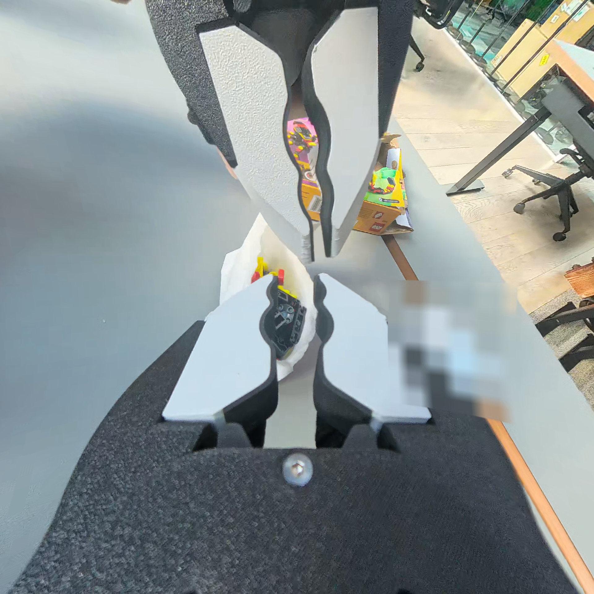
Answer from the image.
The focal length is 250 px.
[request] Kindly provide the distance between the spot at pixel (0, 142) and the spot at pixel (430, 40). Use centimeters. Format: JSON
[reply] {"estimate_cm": 418.6}
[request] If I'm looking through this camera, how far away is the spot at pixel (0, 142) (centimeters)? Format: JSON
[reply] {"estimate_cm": 22.4}
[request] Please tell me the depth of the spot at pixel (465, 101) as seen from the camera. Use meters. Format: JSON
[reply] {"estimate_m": 2.458}
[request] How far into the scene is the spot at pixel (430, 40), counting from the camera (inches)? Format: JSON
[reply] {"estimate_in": 111.1}
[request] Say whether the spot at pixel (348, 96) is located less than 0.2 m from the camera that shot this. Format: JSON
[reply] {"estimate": true}
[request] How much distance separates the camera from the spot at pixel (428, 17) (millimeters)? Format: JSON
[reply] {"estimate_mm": 2032}
